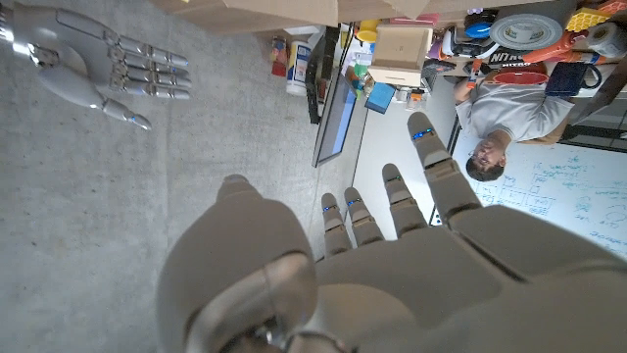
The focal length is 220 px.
depth of point (x=267, y=45) = 1.11 m
point (x=175, y=60) to point (x=486, y=127) dist = 1.71 m
relative depth point (x=521, y=180) wrt point (x=287, y=41) = 0.49 m
